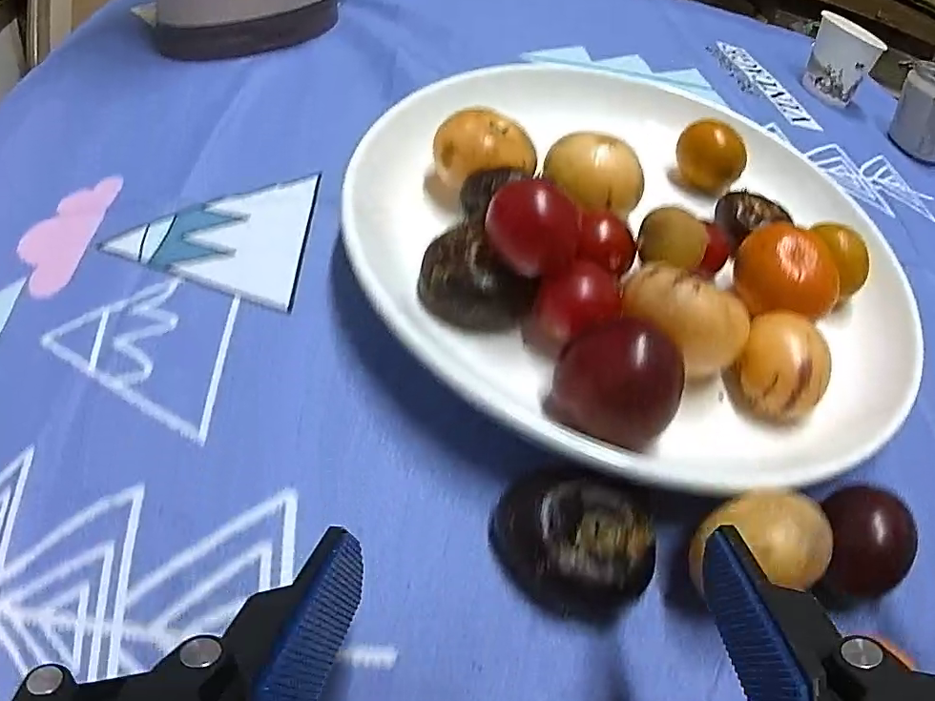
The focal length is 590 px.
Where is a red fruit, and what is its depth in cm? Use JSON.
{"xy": [529, 222], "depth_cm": 17.8}
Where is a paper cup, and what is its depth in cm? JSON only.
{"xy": [846, 50], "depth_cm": 42.9}
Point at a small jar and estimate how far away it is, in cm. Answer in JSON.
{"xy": [931, 106], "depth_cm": 40.4}
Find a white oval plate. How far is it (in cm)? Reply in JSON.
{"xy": [714, 446], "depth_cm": 19.6}
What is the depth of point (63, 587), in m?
0.13
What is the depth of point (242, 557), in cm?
15.1
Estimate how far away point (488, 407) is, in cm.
15.8
